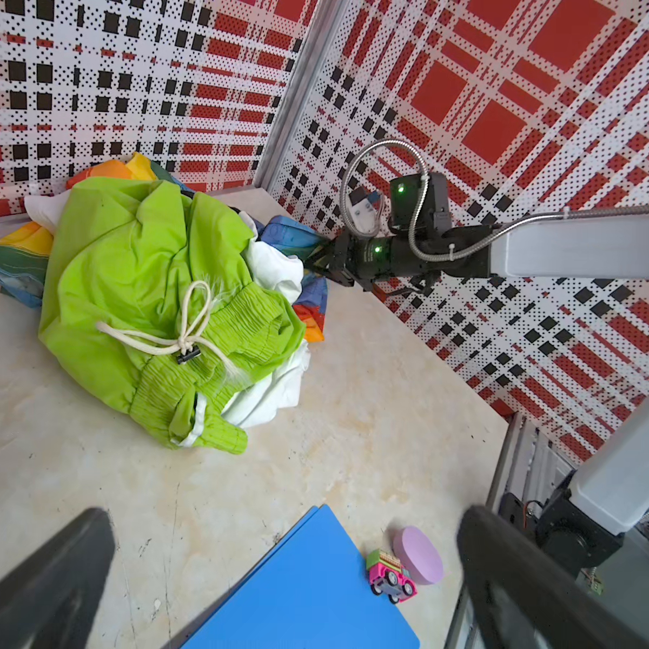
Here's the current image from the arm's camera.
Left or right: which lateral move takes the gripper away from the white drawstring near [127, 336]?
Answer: right
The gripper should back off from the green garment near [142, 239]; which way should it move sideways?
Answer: right
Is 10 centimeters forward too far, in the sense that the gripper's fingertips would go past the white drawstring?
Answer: no
